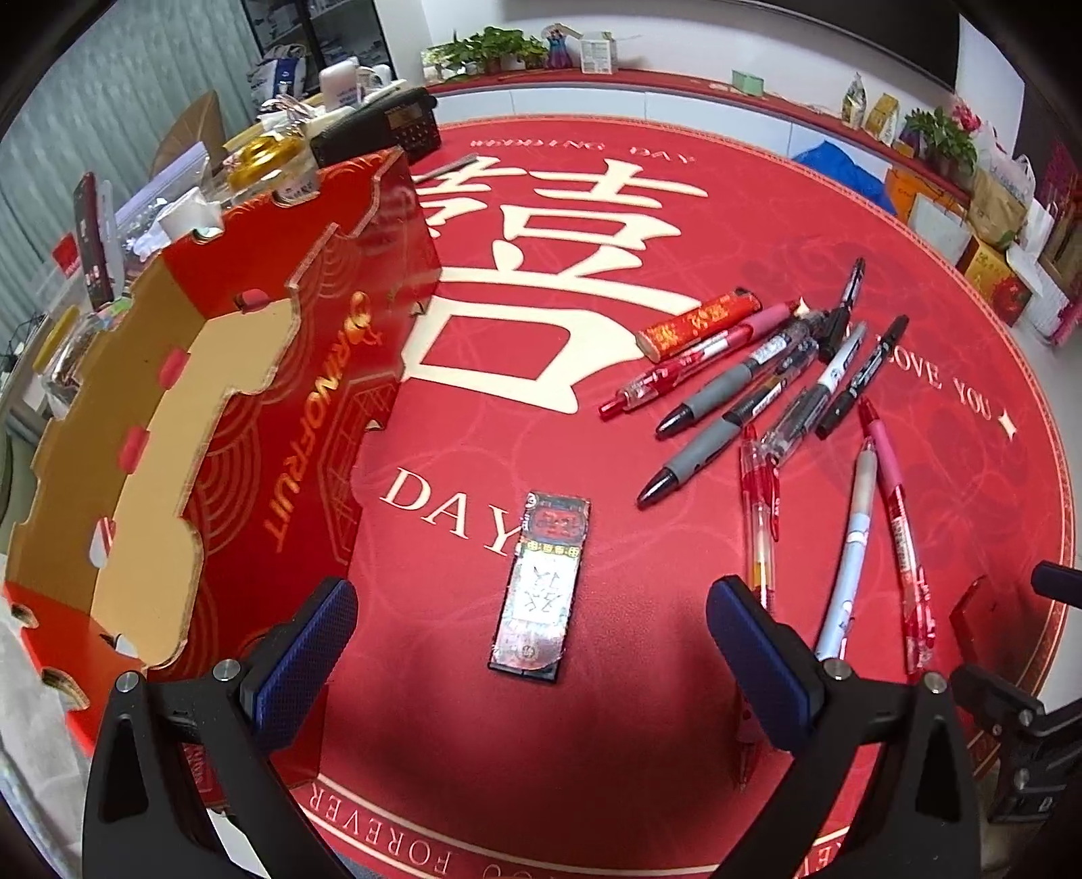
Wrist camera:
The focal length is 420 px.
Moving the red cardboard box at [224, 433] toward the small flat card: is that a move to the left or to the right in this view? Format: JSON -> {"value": "right"}
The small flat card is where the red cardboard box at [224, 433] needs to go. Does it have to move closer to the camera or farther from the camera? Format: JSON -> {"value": "farther"}
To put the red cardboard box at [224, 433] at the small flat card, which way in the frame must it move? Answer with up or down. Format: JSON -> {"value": "down"}
